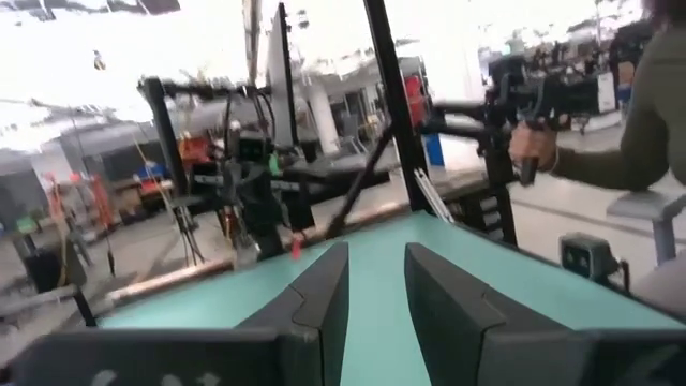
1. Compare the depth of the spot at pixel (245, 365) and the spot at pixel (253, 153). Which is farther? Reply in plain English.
It's the spot at pixel (253, 153).
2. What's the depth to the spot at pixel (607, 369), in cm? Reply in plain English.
Depth: 3.6 centimeters.
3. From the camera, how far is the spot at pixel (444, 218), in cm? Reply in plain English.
The spot at pixel (444, 218) sits about 59.2 centimeters away.
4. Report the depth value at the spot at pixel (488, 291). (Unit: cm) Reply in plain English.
Somewhere near 7.2 centimeters.
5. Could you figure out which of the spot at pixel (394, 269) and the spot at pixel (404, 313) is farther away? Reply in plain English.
I think the spot at pixel (394, 269).
